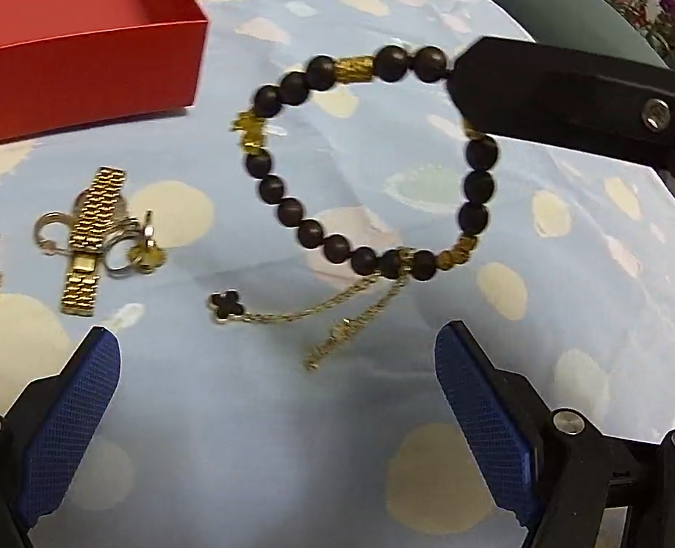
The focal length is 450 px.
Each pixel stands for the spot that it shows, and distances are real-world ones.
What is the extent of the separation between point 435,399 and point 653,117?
0.457 feet

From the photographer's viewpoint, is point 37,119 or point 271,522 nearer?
point 271,522

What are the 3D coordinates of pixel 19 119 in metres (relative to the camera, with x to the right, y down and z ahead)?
(-0.135, -0.063, 0.151)

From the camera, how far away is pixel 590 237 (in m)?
0.288

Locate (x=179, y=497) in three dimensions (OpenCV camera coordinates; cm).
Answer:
(-4.6, 7.1, 12.3)

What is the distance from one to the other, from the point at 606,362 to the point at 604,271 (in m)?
0.075

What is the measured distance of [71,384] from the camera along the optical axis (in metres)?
0.082

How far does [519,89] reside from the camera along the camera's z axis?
0.074 meters

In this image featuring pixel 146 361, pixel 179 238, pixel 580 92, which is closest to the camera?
pixel 580 92

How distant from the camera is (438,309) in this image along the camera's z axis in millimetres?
202

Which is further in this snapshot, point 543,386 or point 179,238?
point 543,386

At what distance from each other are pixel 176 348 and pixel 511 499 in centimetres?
11.6

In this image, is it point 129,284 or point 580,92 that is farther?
point 129,284

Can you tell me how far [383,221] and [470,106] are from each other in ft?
0.456

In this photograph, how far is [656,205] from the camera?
386 mm

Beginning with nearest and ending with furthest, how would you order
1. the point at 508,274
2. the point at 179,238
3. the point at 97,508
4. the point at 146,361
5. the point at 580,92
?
the point at 580,92 < the point at 97,508 < the point at 146,361 < the point at 179,238 < the point at 508,274

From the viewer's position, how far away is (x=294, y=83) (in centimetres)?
9.2

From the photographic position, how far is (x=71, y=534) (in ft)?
0.335

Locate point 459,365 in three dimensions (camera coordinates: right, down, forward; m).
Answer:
(0.030, 0.023, 0.107)

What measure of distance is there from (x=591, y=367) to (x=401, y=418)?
0.128 m

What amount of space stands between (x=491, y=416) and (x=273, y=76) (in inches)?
8.86

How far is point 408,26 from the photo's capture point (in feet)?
1.183

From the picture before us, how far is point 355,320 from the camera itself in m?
0.182
